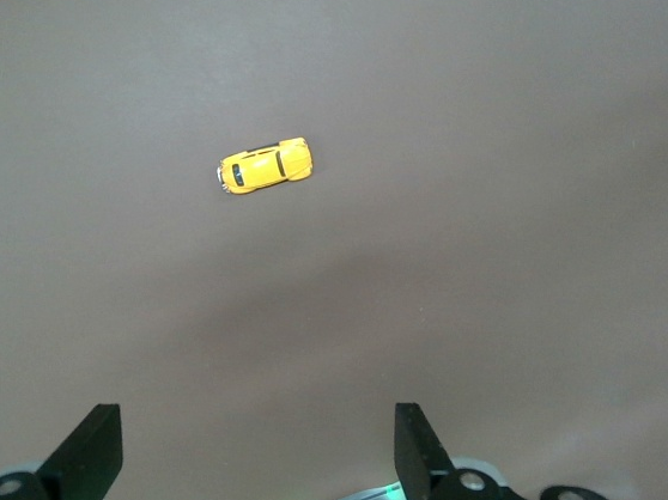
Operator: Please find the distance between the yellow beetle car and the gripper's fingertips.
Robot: 0.386 m
